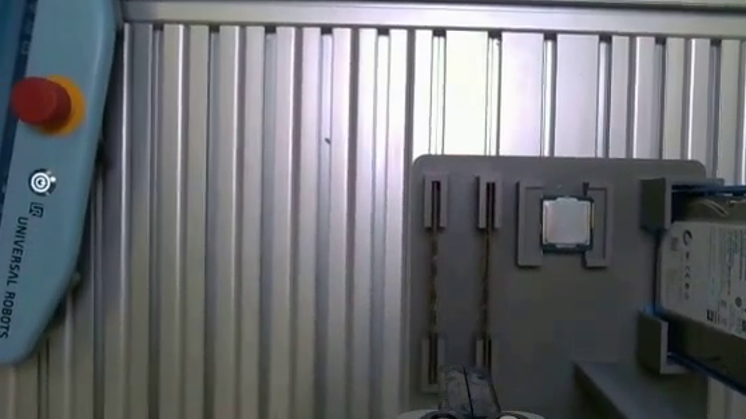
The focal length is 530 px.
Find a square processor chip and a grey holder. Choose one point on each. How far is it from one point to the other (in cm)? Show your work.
Square processor chip: pixel (567, 220), depth ≈ 35.6 cm
Grey holder: pixel (532, 319), depth ≈ 36.9 cm
Difference in the image plane ≈ 7.2 cm
Depth difference = 36.9 - 35.6 = 1.3 cm
Straight-line distance = sqrt(difference in the image plane^2 + depth difference^2) = sqrt(7.2^2 + 1.3^2) = 7.3 cm
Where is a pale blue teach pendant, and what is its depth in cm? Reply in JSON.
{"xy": [38, 159], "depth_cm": 33.2}
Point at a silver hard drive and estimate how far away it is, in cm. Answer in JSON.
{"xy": [726, 279], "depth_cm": 28.5}
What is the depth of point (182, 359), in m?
0.377
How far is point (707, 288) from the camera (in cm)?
30.1
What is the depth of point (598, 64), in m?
0.372
